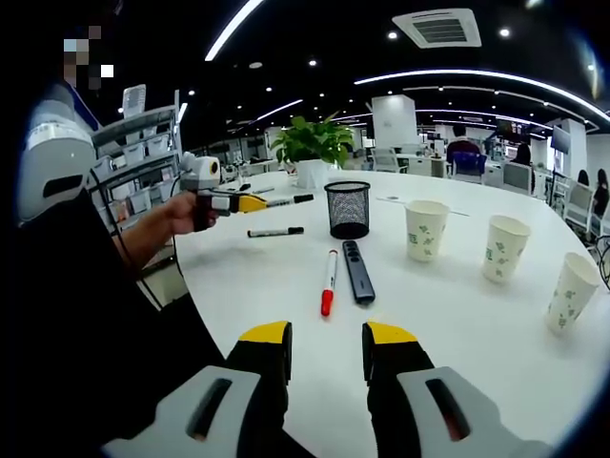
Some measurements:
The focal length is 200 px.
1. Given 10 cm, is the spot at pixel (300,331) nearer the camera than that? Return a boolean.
false
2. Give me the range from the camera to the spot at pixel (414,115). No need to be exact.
Approximately 455 cm.
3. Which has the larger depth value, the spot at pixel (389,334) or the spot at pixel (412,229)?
The spot at pixel (412,229) is the more distant one.
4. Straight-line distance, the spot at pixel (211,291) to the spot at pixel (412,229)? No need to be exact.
approx 32 cm
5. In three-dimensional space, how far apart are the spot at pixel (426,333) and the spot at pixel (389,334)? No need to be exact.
Just about 12 cm.
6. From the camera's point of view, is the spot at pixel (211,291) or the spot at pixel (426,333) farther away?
The spot at pixel (211,291) lies farther out.
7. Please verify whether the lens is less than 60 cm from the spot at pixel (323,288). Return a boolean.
true
